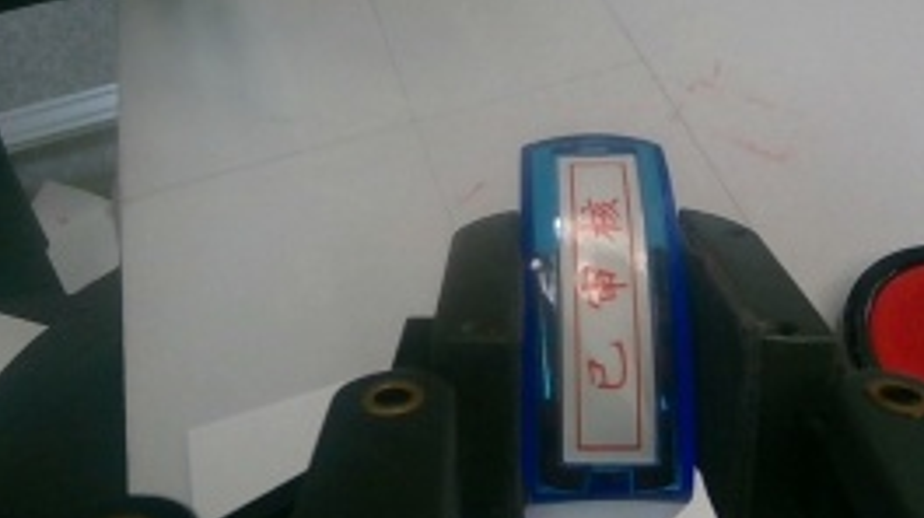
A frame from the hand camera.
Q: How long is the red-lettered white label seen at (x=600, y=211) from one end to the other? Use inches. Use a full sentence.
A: The estimate for the length of the red-lettered white label seen at (x=600, y=211) is 1.4 in.
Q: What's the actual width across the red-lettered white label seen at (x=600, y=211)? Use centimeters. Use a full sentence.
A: The red-lettered white label seen at (x=600, y=211) measures 1.0 cm across.
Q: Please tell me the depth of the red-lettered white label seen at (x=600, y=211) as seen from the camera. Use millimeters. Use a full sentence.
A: The camera sees the red-lettered white label seen at (x=600, y=211) at a depth of 93 mm.
